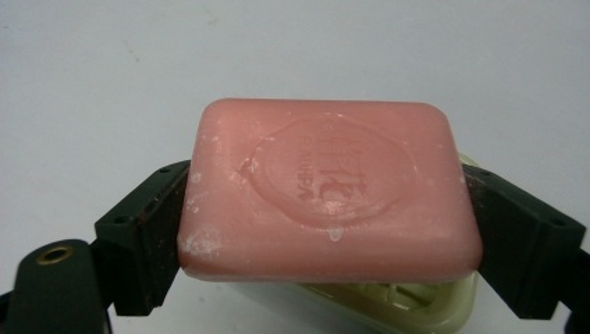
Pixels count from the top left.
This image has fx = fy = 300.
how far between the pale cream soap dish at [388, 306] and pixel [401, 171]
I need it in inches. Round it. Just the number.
3
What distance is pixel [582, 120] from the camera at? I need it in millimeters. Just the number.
181
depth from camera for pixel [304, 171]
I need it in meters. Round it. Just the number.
0.08
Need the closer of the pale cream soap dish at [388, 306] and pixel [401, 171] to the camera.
pixel [401, 171]
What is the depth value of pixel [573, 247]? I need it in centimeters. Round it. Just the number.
6
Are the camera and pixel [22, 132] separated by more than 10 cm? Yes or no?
Yes.
